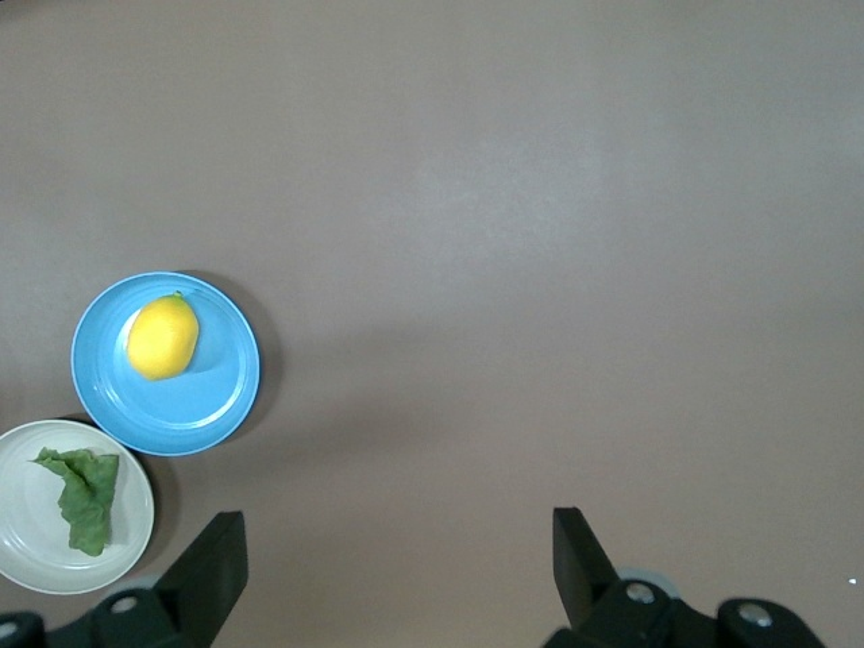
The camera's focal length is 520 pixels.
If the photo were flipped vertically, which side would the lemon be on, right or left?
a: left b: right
a
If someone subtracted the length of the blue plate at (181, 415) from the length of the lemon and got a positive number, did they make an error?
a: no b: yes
b
